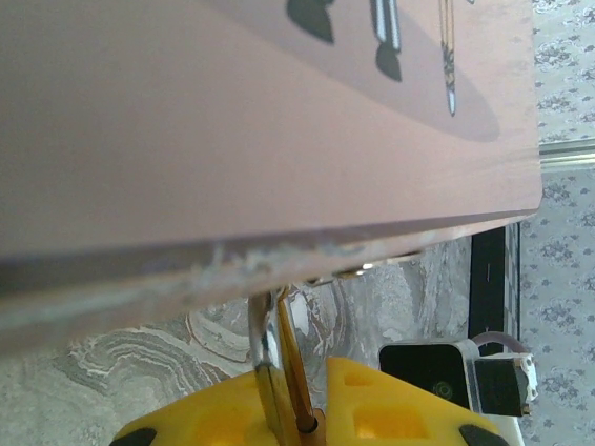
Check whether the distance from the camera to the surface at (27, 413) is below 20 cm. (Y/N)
Y.
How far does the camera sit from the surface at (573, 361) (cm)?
66.7 cm.
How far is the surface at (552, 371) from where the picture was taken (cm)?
67.6 cm.
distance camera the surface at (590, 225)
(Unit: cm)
72.4 cm.
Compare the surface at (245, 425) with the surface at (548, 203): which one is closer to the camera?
The surface at (245, 425).
